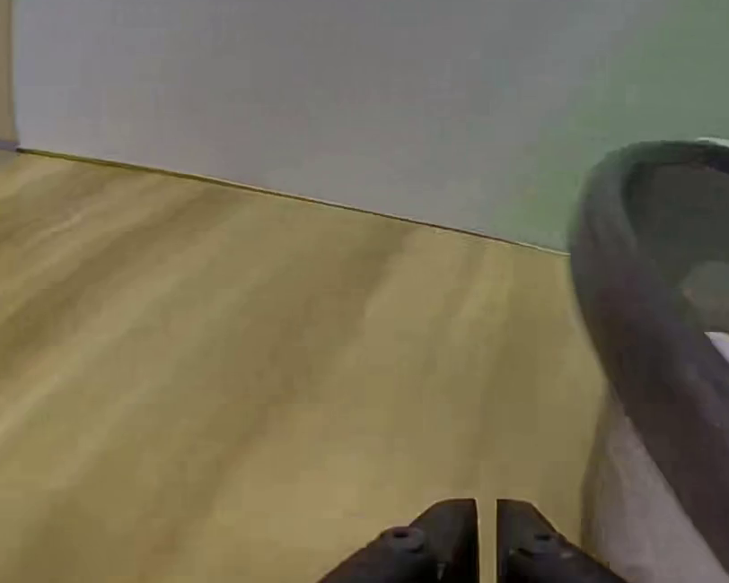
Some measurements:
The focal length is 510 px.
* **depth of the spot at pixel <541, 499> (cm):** 21.1
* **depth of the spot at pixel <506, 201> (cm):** 42.5
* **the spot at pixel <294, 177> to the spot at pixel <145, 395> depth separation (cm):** 22.5
